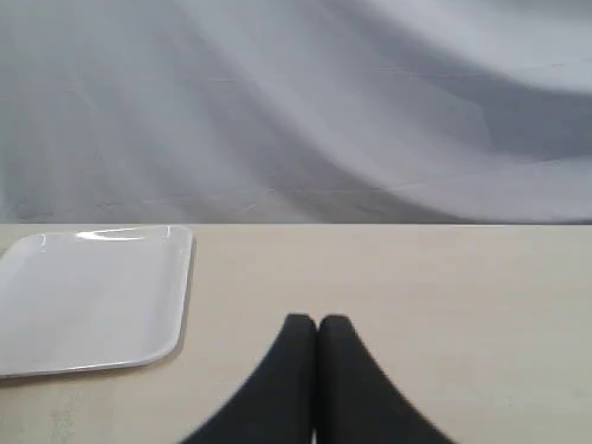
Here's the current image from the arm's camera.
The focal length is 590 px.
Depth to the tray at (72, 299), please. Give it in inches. 23in
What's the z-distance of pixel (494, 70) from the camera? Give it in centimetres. 73cm
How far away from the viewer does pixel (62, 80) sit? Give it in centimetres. 75cm
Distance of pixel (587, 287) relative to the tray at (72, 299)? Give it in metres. 0.50m
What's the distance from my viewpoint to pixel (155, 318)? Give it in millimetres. 541mm
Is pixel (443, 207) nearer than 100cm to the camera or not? Yep
